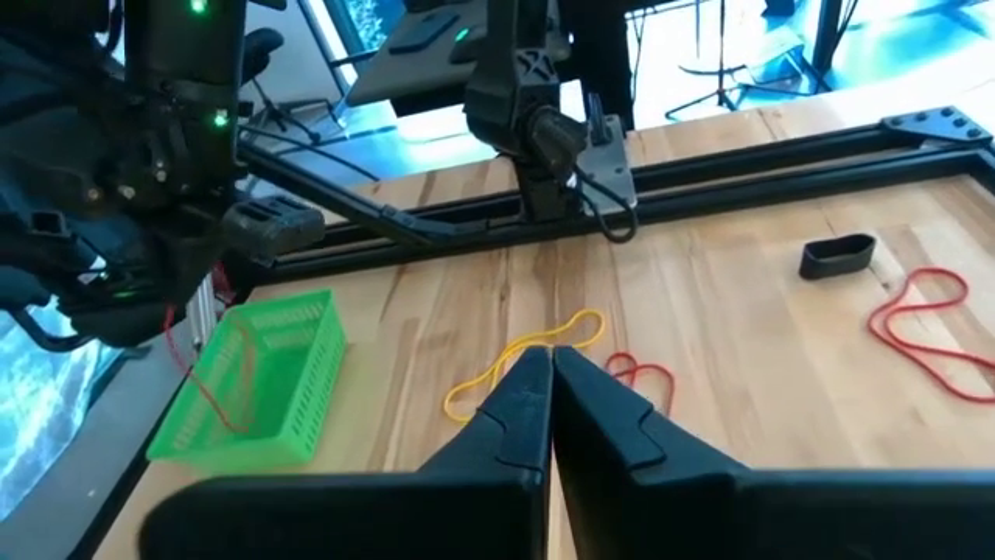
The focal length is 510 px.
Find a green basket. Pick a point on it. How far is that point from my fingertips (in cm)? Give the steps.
Where the fingertips would meet: at (555, 367), depth ≈ 10.9 cm
Green basket: at (271, 395), depth ≈ 45.3 cm
Ahead = object depth − fingertip depth = 45.3 − 10.9 = 34.4 cm
Right of the fingertips ≈ -22.3 cm
Down from the fingertips ≈ 8.5 cm
Total distance = √(ahead² + right² + down²) = √(34.4² + (-22.3)² + 8.5²) = 41.9 cm
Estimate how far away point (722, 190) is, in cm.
47.8
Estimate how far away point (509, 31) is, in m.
0.401
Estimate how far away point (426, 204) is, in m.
0.625
